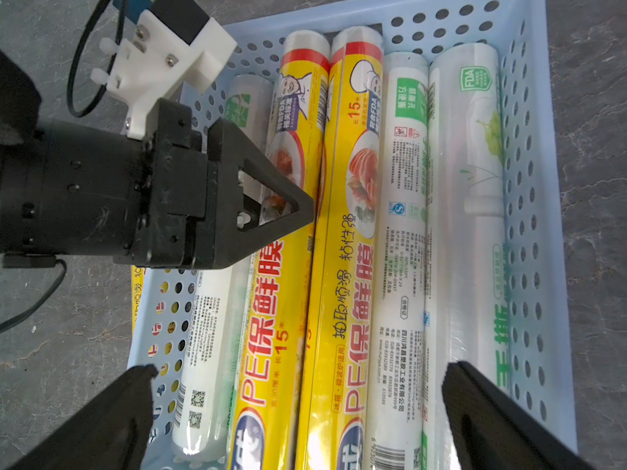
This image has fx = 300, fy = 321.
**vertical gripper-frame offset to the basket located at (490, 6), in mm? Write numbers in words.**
up by one hundred eighteen millimetres

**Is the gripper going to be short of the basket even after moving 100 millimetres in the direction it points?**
yes

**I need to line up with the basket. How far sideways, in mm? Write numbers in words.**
right by one hundred thirty millimetres

